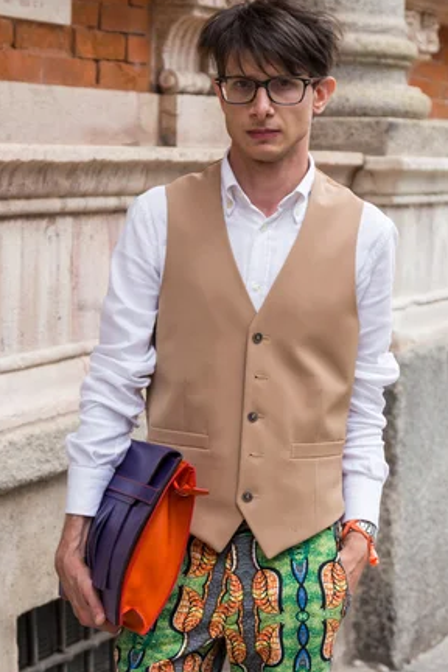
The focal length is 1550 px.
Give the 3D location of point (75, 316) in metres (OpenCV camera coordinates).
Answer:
(-0.38, -0.05, 3.98)

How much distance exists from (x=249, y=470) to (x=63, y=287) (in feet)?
4.74

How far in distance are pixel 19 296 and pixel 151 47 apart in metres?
1.40

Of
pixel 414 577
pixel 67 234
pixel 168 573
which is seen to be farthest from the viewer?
pixel 414 577

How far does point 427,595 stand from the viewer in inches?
213

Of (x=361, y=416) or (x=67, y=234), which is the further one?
(x=67, y=234)

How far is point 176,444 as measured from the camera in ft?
8.66

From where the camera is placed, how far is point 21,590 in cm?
365

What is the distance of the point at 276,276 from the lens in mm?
2603

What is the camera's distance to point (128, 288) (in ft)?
8.61

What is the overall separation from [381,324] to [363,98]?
2.85m

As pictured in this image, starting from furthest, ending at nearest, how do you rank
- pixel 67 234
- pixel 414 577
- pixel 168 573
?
pixel 414 577 > pixel 67 234 > pixel 168 573

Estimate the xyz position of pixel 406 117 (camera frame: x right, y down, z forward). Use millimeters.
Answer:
(654, -781, 5554)

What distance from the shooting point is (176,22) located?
4801 millimetres

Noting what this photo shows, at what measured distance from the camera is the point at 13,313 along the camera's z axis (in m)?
3.72

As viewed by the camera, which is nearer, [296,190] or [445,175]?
[296,190]

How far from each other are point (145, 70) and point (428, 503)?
1.77m

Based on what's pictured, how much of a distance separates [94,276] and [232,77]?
155 centimetres

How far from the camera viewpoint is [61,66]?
4407 mm

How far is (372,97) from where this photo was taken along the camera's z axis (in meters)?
5.43

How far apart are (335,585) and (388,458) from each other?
98.1 inches

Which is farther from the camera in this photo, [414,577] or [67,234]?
[414,577]

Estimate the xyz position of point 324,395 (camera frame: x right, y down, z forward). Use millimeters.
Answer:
(171, 102, 2640)
